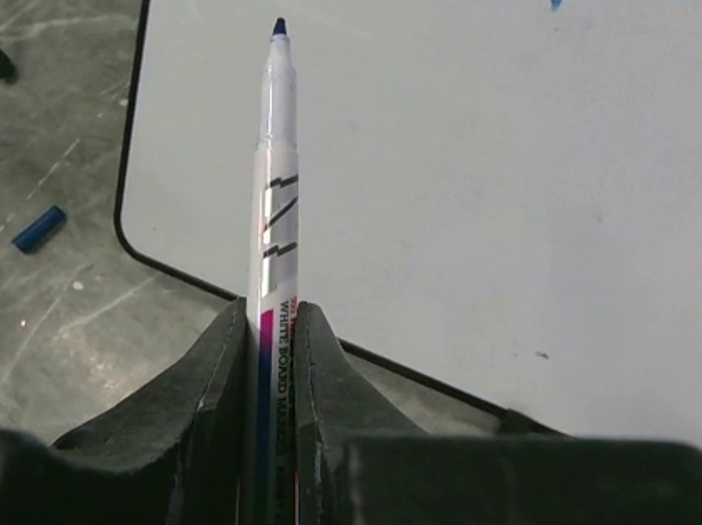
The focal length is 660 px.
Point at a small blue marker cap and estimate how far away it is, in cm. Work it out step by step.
Location: (29, 239)
Edge pixels: (18, 248), (63, 213)
Size in pixels = sqrt((63 - 18)^2 + (248 - 213)^2) = 57 px
True size: about 3.9 cm
Depth = focal length * true size / size in pixels = 660 * 3.9 / 57 = 45.2 cm
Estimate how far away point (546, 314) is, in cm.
31.0
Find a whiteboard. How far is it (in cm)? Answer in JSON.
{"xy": [556, 44], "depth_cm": 28.3}
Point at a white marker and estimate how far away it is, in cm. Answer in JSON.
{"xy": [267, 505], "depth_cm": 10.8}
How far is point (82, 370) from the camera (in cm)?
42.5
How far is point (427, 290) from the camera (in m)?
0.333
